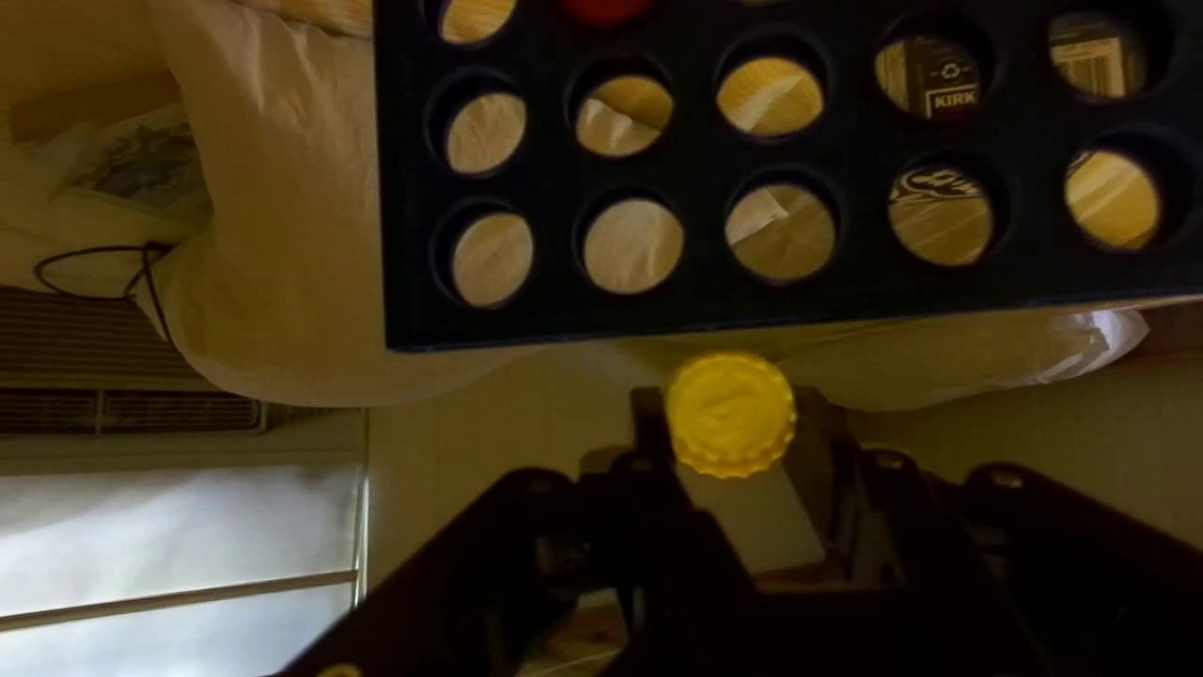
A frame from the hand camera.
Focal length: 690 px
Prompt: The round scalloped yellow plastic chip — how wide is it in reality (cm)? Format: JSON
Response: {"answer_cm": 2.9}

